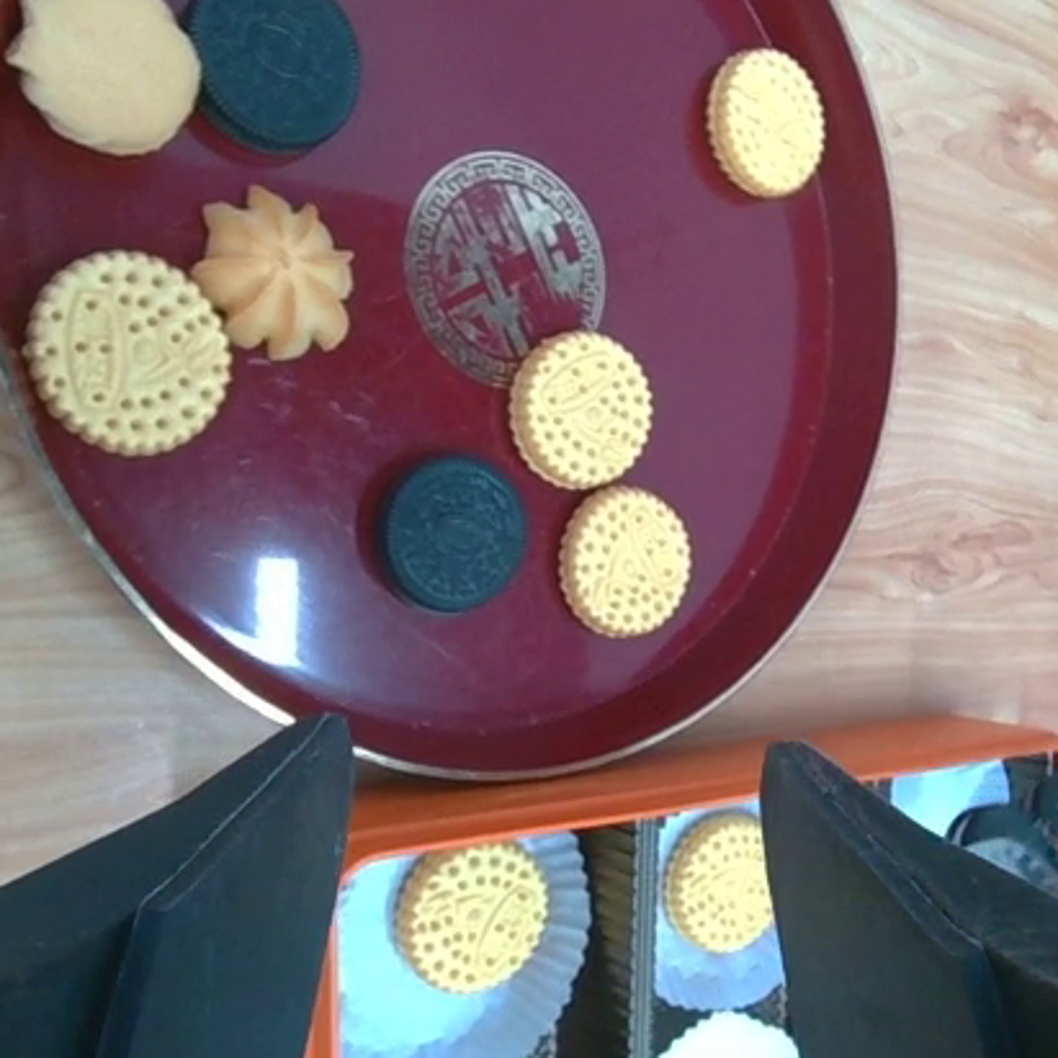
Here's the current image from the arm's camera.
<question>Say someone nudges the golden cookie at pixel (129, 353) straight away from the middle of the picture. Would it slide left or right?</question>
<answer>left</answer>
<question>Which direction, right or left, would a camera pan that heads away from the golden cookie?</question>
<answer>right</answer>
